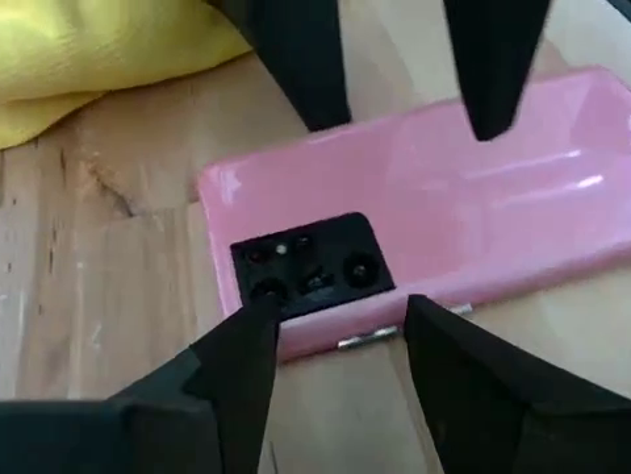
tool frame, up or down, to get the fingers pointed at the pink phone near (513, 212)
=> up
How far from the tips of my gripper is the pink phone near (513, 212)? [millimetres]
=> 54
